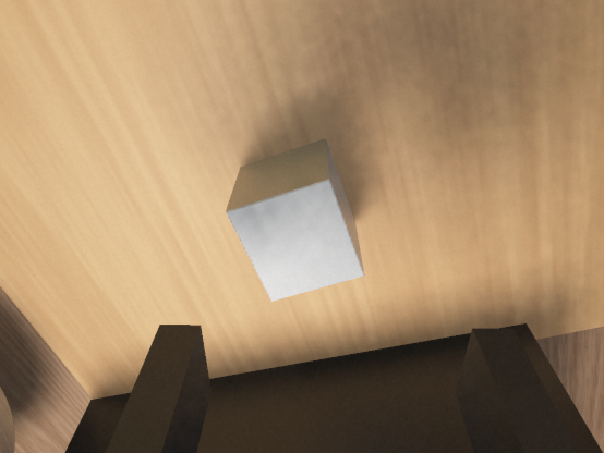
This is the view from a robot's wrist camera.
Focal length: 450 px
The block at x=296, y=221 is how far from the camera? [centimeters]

Around 14.1 cm

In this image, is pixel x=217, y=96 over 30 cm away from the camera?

No

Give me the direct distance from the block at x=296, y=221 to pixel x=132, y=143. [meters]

Around 0.072 m

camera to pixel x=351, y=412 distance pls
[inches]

Around 7.6 in

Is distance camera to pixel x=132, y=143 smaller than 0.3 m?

Yes

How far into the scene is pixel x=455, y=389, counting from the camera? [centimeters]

Around 19.0 cm

